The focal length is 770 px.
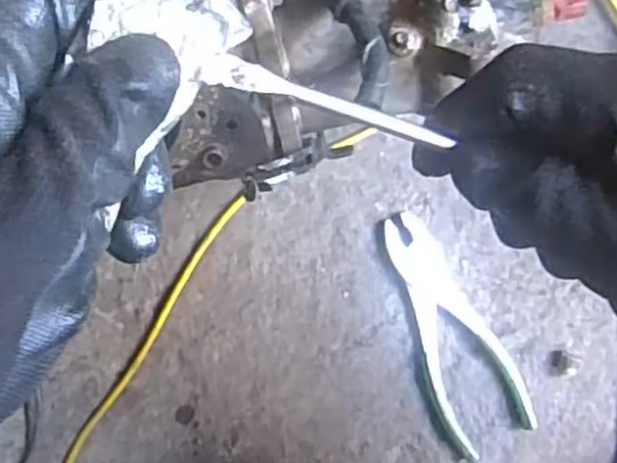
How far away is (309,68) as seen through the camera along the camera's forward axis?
0.459 metres

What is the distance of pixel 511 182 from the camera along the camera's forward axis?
23.3cm

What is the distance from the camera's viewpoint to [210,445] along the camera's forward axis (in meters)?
0.592

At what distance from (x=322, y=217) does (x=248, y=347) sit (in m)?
0.117

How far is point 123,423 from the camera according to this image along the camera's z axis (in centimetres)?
58.6

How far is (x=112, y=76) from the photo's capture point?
188mm

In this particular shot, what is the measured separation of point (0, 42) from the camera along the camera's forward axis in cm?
18.6

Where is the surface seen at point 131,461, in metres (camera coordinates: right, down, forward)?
(-0.135, 0.176, 0.587)

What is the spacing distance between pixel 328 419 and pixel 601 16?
39.4 centimetres

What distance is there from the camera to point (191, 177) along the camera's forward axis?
47.2 cm

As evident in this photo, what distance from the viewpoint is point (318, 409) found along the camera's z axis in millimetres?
602

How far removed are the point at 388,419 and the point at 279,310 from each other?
122 millimetres

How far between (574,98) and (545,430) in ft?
1.529

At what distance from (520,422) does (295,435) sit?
7.16 inches

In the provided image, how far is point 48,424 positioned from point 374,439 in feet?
0.821

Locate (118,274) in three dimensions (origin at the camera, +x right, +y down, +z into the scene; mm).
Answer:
(-146, 33, 590)

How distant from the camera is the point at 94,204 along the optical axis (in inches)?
7.07

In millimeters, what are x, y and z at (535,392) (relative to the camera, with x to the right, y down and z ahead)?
(182, 130, 624)
